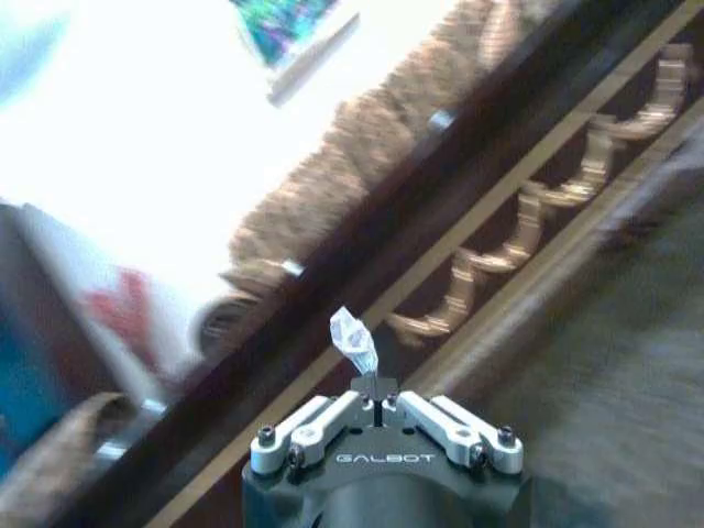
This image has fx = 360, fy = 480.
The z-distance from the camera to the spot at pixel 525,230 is 45 cm.
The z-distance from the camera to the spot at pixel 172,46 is 204 cm.
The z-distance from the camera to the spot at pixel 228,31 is 207 cm.
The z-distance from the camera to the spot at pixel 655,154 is 45 cm.
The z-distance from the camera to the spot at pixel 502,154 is 43 cm.
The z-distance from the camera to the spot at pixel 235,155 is 223 cm.
